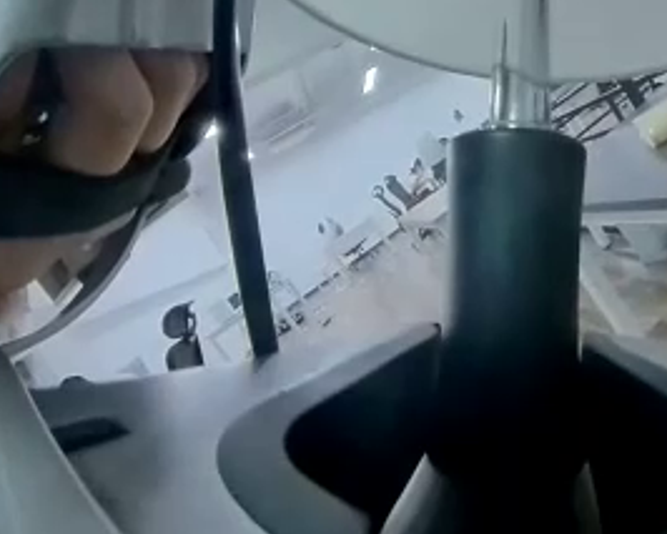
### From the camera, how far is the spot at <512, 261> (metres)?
0.08 metres

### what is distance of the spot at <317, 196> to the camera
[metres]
5.88 metres

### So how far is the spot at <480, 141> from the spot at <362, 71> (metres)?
5.63 metres

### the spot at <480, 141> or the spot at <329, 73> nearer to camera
the spot at <480, 141>

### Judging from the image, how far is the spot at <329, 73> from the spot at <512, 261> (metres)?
5.83 metres

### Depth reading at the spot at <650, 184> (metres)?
0.48 metres

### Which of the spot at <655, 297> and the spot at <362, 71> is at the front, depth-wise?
the spot at <655, 297>

